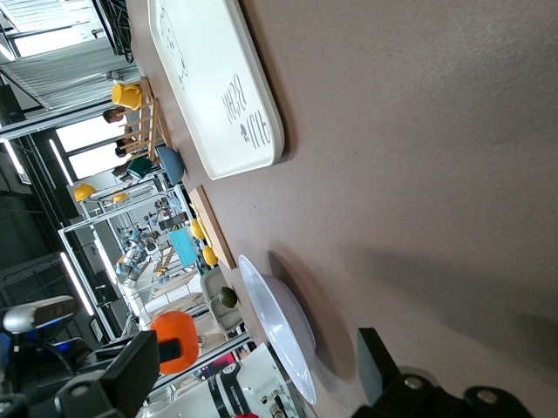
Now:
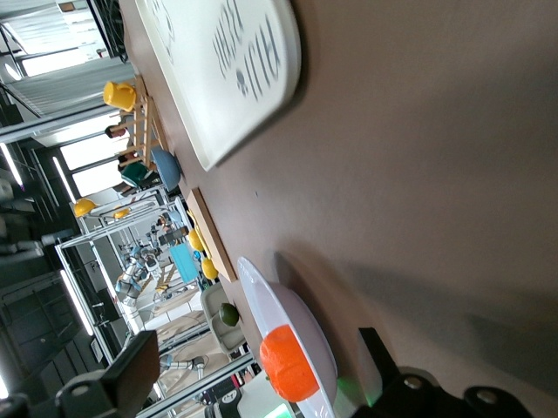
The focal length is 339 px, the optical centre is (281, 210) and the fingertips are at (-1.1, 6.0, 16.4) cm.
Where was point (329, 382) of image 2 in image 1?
[309, 354]
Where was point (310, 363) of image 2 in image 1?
[295, 341]
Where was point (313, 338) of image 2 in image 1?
[298, 321]
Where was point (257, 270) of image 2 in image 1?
[254, 265]
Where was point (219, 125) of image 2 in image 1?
[225, 153]
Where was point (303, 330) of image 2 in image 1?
[291, 315]
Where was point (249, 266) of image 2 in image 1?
[248, 262]
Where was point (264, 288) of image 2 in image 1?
[260, 281]
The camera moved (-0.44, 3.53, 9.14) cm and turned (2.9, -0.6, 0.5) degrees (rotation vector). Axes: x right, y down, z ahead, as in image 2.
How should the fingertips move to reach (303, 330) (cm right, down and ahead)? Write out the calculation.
Same point in image 1: (291, 315)
Lens distortion: small
Without the rotation = (291, 315) rotated by (-2.9, 0.6, -0.5) degrees = (296, 334)
Parallax in x = 296 - 303 = -7 px, too small to triangulate
Estimated depth ≈ 28.8 cm
Right of the camera = (x - centre x) × depth / focal length = (303 - 281) × 28.8 / 339 = 1.9 cm
Down from the camera = (y - centre y) × depth / focal length = (330 - 210) × 28.8 / 339 = 10.2 cm
Offset = (right, down, depth) - fingertips = (1.9, 10.2, 28.8) - (-1.1, 6.0, 16.4) = (3.0, 4.2, 12.4) cm
Between the fingers? no
